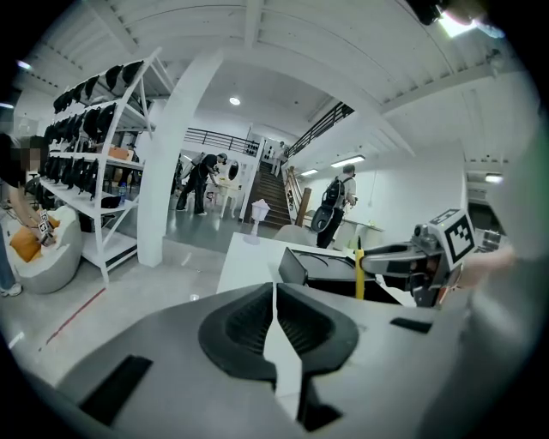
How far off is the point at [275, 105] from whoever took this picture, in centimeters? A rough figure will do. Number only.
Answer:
538
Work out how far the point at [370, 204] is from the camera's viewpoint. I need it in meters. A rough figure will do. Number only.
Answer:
2.68
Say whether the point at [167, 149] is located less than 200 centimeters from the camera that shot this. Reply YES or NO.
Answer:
YES
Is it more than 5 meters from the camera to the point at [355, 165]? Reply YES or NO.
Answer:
NO
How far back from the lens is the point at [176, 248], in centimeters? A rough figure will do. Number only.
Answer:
126
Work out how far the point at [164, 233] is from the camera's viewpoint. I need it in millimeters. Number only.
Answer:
1230
